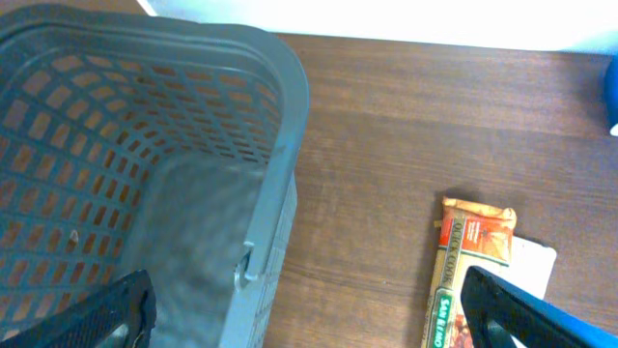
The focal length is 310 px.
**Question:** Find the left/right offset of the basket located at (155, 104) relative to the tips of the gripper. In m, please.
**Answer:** Roughly 0.179 meters left.

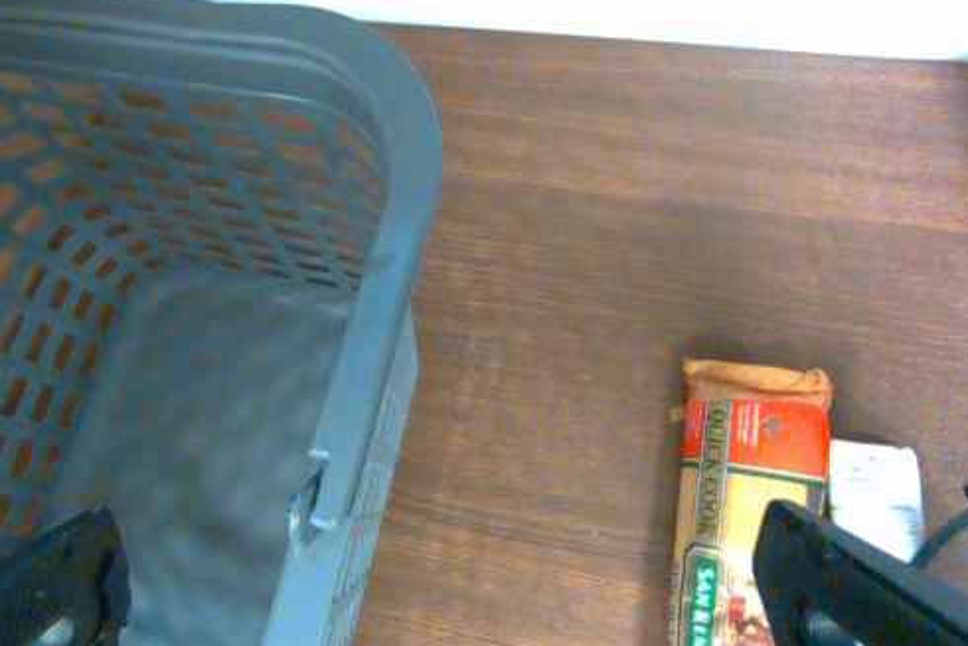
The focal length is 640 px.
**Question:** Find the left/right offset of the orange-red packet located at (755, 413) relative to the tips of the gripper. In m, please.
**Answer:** Roughly 0.199 meters right.

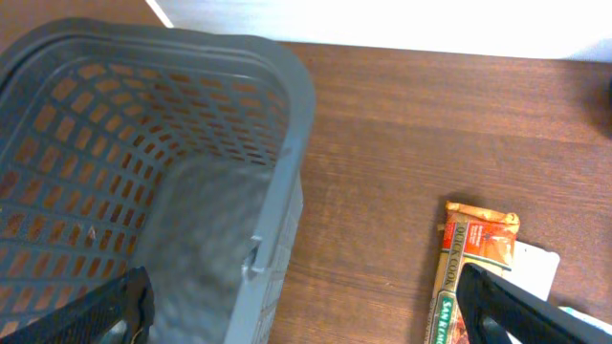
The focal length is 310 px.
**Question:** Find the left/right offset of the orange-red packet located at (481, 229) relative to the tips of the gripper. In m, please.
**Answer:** Roughly 0.228 meters right.

